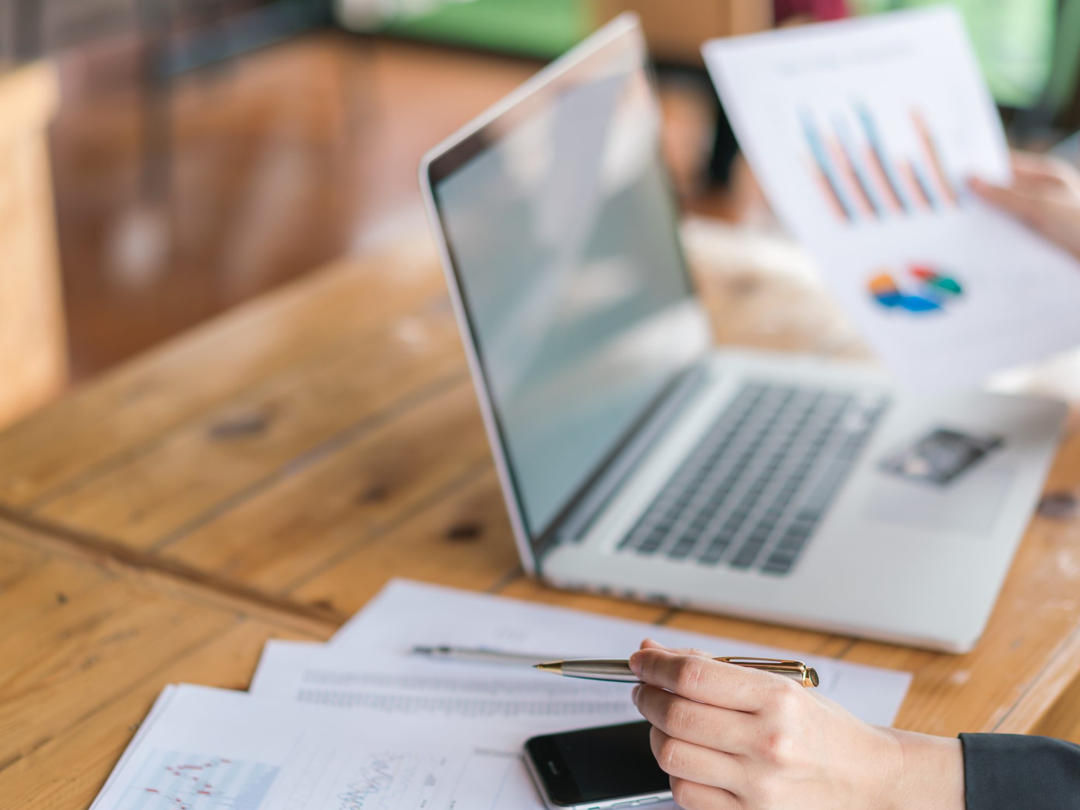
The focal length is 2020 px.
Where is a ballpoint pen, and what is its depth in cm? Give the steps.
Pixel: (630, 677)
Edges: (535, 666), (816, 671)
Size in pixels = √((816 − 535)² + (671 − 666)²) = 281 px
True size ≈ 13.8 cm
Depth = focal length × true size / size in pixels = 2020 × 13.8 / 281 = 99.2 cm
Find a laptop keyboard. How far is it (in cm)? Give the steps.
Pixel: (759, 478)
Edges: (659, 556), (884, 397)
Size in pixels = √((884 − 659)² + (556 − 397)²) = 276 px
True size ≈ 16.7 cm
Depth = focal length × true size / size in pixels = 2020 × 16.7 / 276 = 122.2 cm
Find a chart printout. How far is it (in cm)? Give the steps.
Pixel: (904, 191)
Edges: (779, 32), (1033, 358)
Size in pixels = √((1033 − 779)² + (358 − 32)²) = 413 px
True size ≈ 27.0 cm
Depth = focal length × true size / size in pixels = 2020 × 27.0 / 413 = 132.1 cm
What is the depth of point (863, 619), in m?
1.10
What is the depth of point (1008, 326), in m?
1.30
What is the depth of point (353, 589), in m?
1.14
